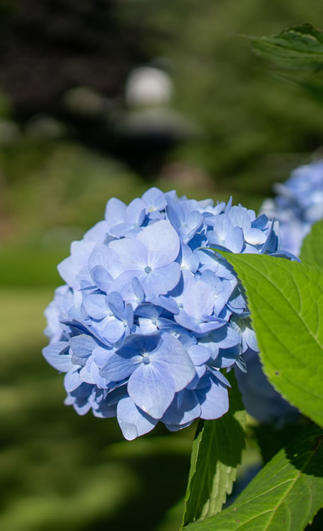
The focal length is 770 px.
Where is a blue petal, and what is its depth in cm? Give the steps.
Location: (152, 388)
Endpoints: (145, 364), (160, 418)
Size in pixels = √((160 - 145)² + (418 - 364)²) = 56 px
True size ≈ 3.1 cm
Distance from the camera = focal length · true size / size in pixels = 770 · 3.1 / 56 = 42.6 cm
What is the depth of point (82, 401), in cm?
49.9
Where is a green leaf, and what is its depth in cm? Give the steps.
Location: (216, 460)
Endpoints: (193, 521), (233, 373)
Size in pixels = √((233 - 193)² + (521 - 373)²) = 153 px
True size ≈ 9.9 cm
Distance from the camera = focal length · true size / size in pixels = 770 · 9.9 / 153 = 49.8 cm
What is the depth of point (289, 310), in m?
0.424
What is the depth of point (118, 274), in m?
0.456
